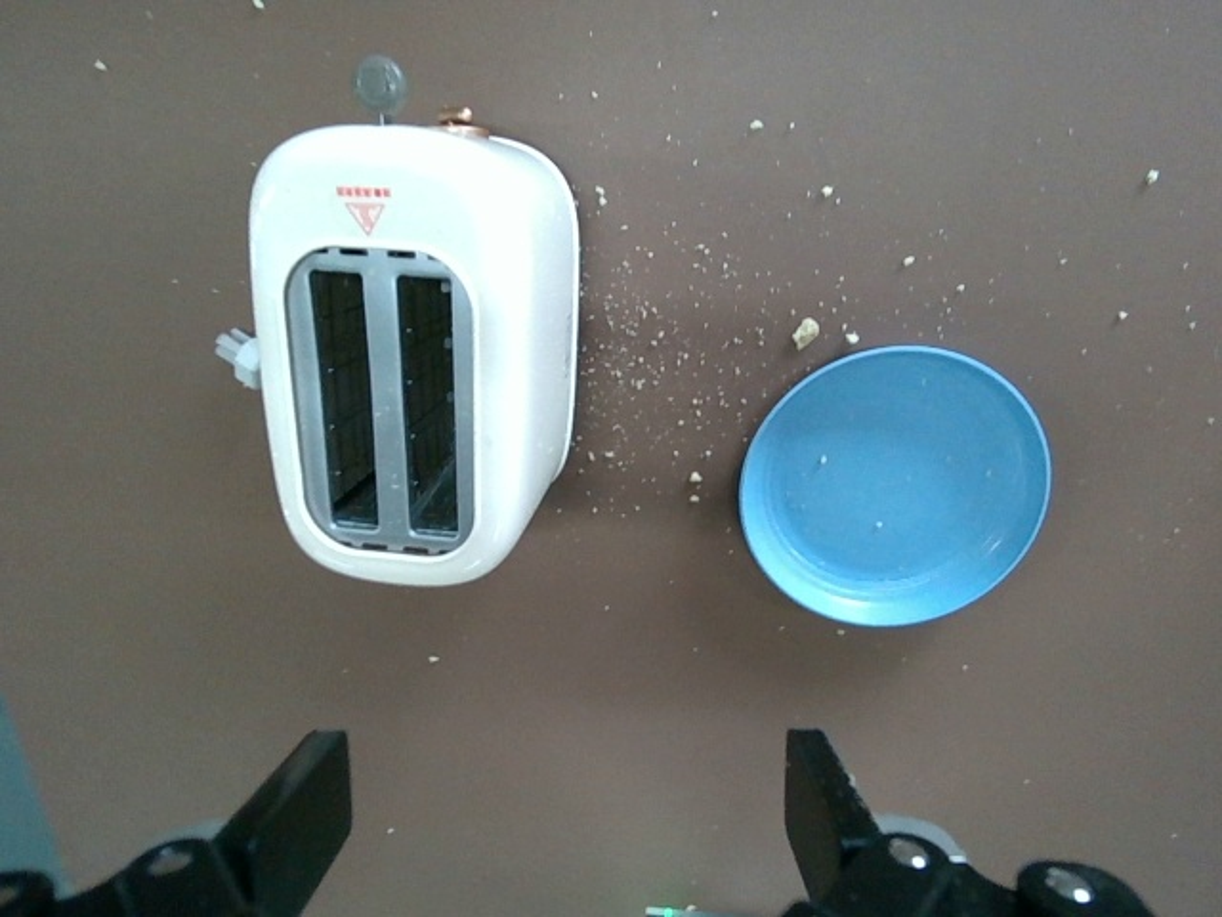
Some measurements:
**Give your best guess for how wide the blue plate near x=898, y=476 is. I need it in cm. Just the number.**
19.6

